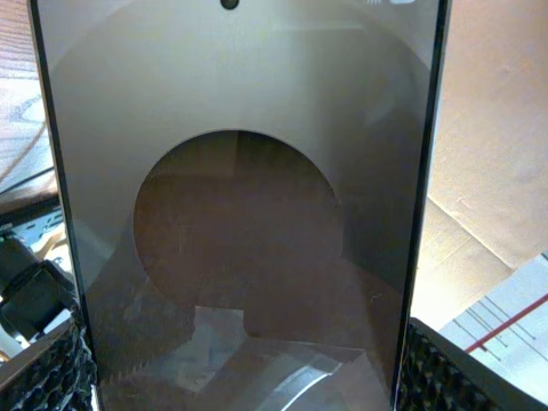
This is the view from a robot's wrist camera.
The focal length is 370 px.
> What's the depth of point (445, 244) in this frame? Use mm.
854 mm
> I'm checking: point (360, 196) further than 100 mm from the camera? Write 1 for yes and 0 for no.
0
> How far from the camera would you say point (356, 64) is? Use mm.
76 mm
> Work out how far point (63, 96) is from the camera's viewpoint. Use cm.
7.6 cm
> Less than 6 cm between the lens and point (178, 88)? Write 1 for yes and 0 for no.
0
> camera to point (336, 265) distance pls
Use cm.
8.8 cm
